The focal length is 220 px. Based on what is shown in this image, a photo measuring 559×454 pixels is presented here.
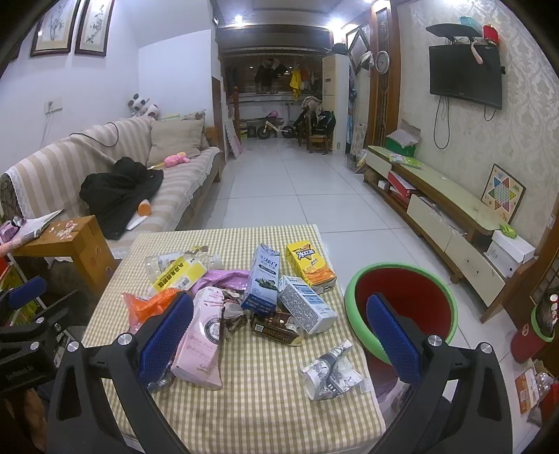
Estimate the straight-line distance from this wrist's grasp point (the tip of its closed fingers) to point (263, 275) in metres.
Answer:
0.24

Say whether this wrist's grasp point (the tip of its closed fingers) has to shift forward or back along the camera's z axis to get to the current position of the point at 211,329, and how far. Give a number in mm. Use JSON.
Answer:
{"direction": "forward", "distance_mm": 145}

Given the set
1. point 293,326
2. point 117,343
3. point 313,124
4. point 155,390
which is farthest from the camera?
point 313,124

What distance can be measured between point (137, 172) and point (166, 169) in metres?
0.38

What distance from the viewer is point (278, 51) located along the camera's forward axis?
3.19 m

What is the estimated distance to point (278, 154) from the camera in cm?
311.0

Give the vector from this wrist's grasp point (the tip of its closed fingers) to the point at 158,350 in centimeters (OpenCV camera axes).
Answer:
(-5.0, 1.0, -6.2)

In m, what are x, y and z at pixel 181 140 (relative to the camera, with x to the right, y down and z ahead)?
(-0.821, -0.780, 1.531)

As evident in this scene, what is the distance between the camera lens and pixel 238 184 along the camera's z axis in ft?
6.84

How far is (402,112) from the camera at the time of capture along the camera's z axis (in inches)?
68.30

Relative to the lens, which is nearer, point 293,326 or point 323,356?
point 323,356

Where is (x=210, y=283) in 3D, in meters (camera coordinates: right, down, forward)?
(-0.129, 0.089, 0.376)

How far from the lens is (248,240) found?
1.823 ft

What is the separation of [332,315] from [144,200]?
858 millimetres

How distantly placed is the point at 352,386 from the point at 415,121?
222.2 centimetres

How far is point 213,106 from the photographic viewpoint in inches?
73.41

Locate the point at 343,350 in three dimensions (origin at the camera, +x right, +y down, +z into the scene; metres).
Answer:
(0.089, 0.163, 0.261)

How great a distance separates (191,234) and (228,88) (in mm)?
3723

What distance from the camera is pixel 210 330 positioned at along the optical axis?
10.76 inches

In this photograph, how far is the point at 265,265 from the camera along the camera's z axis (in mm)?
390

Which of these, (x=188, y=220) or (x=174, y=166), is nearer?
(x=188, y=220)

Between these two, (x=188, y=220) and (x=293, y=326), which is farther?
(x=188, y=220)

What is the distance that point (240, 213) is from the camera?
1.60 m

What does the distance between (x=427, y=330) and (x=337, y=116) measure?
126.95 inches

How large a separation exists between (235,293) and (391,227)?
1.42 metres

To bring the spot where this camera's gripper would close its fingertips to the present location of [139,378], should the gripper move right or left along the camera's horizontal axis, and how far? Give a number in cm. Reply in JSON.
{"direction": "left", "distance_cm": 4.5}

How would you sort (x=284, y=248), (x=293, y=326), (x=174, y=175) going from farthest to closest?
1. (x=174, y=175)
2. (x=284, y=248)
3. (x=293, y=326)
